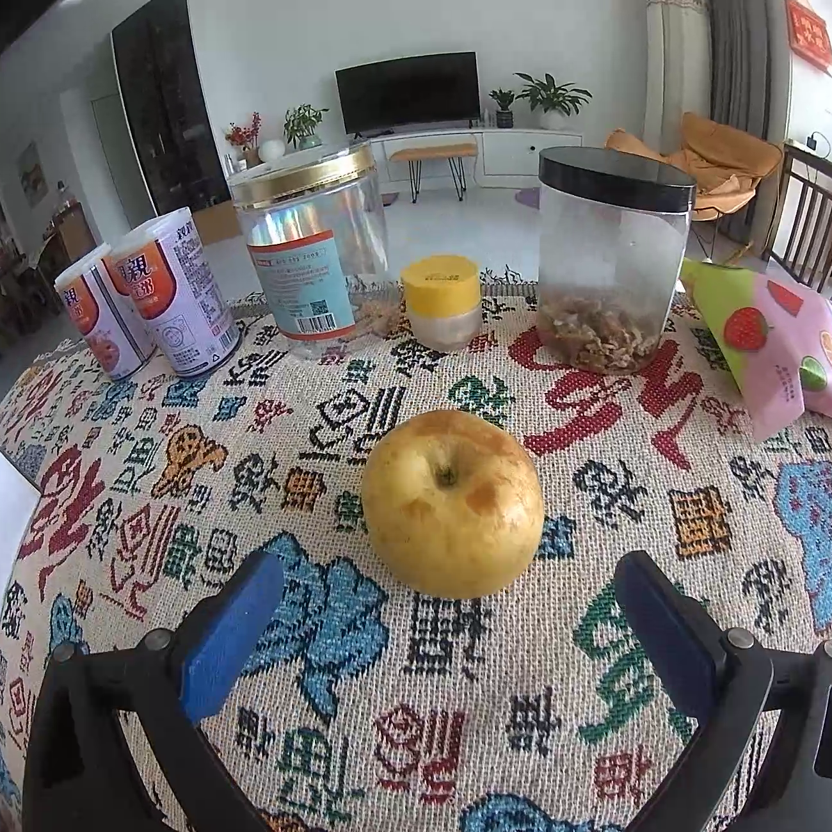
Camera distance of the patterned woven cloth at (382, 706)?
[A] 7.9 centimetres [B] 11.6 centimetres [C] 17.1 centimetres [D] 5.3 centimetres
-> B
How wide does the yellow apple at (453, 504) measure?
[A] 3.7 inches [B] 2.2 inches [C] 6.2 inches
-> B
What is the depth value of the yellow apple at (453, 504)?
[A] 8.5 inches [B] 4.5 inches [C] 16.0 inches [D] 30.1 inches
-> B
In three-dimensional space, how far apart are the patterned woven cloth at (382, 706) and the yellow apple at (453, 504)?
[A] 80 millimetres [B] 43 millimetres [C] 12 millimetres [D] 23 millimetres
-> A
